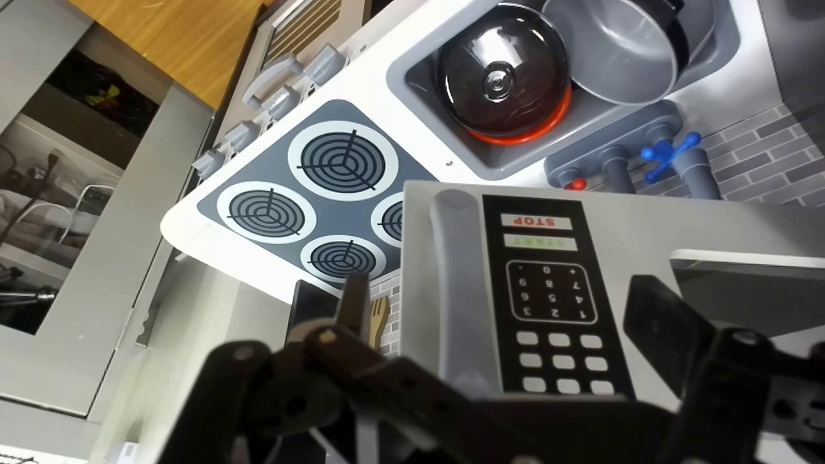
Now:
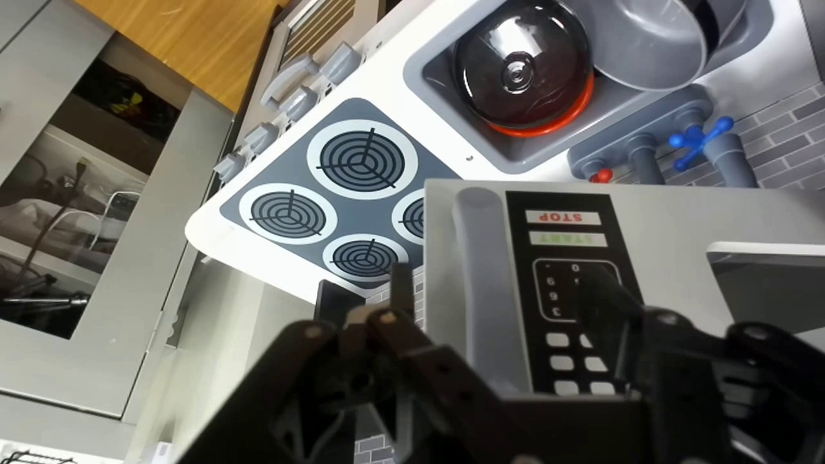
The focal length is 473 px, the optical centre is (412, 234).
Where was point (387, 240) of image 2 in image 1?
[365, 241]
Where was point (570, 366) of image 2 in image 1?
[538, 363]
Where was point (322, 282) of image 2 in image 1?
[299, 282]
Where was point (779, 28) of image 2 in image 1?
[745, 50]
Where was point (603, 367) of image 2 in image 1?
[571, 365]
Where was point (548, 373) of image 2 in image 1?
[518, 370]
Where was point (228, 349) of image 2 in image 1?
[200, 348]
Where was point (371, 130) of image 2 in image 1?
[353, 132]
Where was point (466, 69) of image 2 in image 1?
[448, 76]
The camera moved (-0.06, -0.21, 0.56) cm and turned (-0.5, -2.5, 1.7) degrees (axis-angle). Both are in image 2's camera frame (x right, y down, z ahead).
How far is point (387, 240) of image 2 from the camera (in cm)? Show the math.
In image 1: (365, 241)
Lens distortion: small
Without the rotation = (365, 241) rotated by (0.5, 2.5, -1.7) degrees = (386, 238)
Disparity in y = 238 - 240 = -2 px, too small to triangulate
Depth by eye ≈ 62.0 cm
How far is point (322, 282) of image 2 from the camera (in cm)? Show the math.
In image 1: (299, 282)
Lens distortion: small
Without the rotation = (299, 282) rotated by (0.5, 2.5, -1.7) degrees = (322, 280)
Disparity in y = 280 - 282 = -2 px, too small to triangulate
Depth by eye ≈ 70.1 cm
